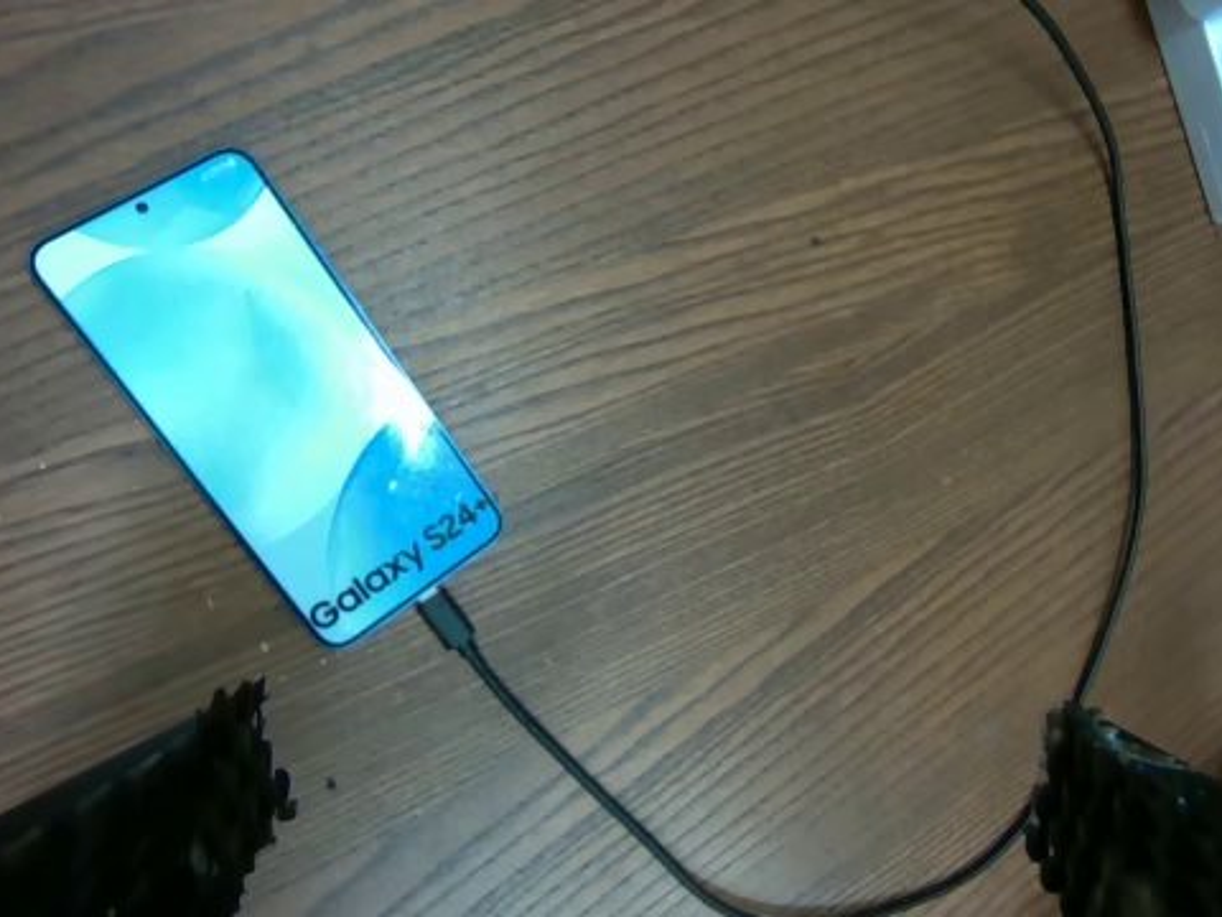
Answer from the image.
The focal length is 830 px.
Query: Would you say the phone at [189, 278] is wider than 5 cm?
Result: yes
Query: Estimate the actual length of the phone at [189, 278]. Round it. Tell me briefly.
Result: The length of the phone at [189, 278] is about 16 cm.
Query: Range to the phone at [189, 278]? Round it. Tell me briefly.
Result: Along the camera's viewing axis, the phone at [189, 278] is 26 cm out.
